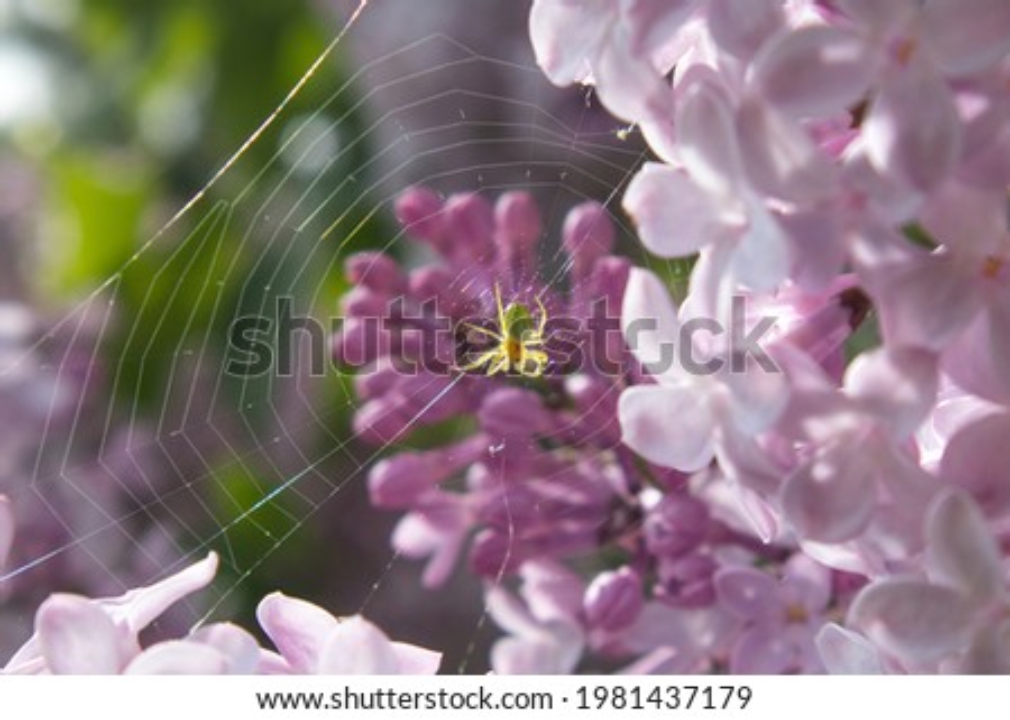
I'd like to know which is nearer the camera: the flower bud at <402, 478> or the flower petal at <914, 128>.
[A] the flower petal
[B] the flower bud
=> A
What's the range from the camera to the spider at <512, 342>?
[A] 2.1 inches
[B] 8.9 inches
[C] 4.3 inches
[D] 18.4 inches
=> B
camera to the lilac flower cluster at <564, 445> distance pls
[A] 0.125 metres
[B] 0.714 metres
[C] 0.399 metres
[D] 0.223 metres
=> D
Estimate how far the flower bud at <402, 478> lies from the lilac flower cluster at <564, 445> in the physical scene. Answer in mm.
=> 16 millimetres
